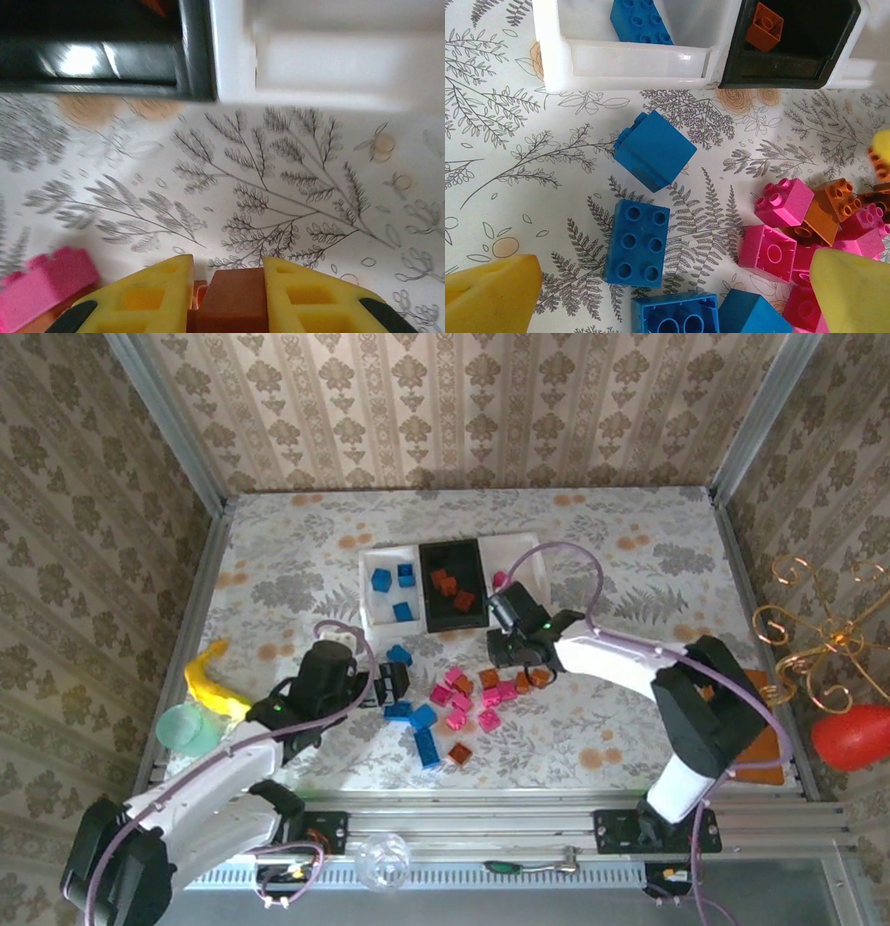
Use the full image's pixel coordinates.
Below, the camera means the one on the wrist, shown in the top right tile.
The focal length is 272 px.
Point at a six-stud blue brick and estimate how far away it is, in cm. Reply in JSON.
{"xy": [638, 244], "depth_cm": 15.8}
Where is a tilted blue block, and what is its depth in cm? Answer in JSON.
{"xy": [654, 151], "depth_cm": 16.6}
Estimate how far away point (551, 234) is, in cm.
16.0
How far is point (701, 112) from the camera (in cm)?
22.7
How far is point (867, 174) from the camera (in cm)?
29.1
